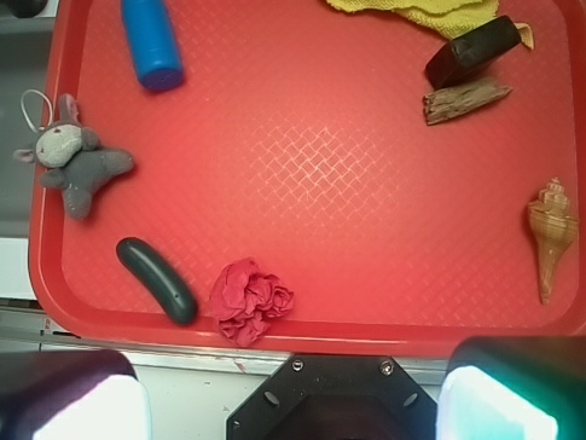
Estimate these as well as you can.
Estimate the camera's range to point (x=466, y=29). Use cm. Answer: 27.8 cm.
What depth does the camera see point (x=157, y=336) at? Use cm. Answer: 25.1 cm.
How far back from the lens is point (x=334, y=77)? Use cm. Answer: 28.3 cm.
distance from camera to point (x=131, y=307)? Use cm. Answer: 26.4 cm.
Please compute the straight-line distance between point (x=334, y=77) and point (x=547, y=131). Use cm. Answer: 15.9 cm.
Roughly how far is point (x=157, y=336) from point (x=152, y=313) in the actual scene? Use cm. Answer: 1.8 cm.
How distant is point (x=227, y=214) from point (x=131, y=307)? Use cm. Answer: 9.1 cm.
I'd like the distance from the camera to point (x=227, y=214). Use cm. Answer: 27.1 cm.
